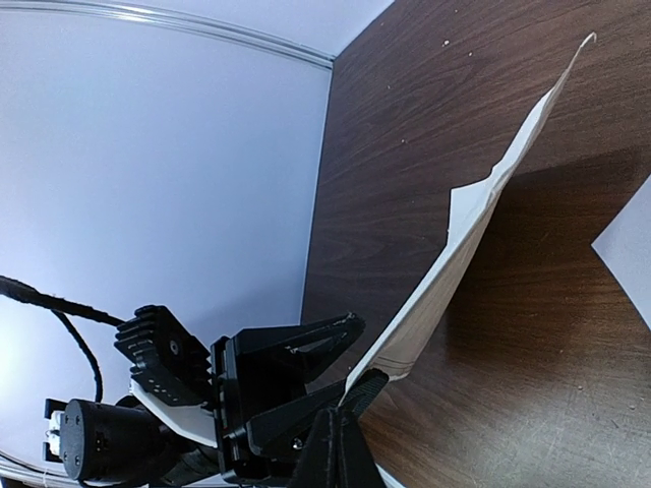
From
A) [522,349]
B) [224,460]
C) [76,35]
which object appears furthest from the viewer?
[76,35]

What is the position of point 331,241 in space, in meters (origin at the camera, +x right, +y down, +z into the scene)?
(0.001, -0.001, 0.577)

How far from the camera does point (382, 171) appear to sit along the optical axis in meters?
0.462

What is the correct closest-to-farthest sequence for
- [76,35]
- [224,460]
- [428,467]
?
[224,460], [428,467], [76,35]

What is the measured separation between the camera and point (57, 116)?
0.503 metres

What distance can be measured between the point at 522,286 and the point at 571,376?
3.29 inches

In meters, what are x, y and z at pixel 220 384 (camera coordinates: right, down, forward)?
(-0.069, 0.089, 0.195)

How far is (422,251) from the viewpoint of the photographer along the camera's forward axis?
0.365 m

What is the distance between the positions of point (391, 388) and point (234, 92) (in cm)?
63.4

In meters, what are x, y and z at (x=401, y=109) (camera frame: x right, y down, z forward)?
(0.096, -0.180, 0.440)

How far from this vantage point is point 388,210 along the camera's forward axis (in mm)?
438

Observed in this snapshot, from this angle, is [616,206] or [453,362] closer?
[616,206]

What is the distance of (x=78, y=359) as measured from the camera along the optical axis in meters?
0.508

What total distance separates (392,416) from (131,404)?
0.280m

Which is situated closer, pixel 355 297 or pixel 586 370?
pixel 586 370

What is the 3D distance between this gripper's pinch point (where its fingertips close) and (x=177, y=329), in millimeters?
111

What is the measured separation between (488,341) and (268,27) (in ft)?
2.380

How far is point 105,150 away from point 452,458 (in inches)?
28.46

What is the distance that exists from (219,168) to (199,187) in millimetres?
55

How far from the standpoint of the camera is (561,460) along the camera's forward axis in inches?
6.89

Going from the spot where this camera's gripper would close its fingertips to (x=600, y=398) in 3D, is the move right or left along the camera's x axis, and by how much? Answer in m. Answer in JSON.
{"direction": "right", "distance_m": 0.179}

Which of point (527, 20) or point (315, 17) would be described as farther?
point (315, 17)

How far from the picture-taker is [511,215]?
0.873 ft

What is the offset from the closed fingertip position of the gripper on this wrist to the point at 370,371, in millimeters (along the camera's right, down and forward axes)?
(19, 12, 75)

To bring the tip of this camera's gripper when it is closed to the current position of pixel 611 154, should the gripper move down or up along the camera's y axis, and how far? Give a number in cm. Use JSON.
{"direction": "up", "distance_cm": 11.7}

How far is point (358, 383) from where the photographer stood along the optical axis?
0.541 ft

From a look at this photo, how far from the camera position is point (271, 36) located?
0.677m
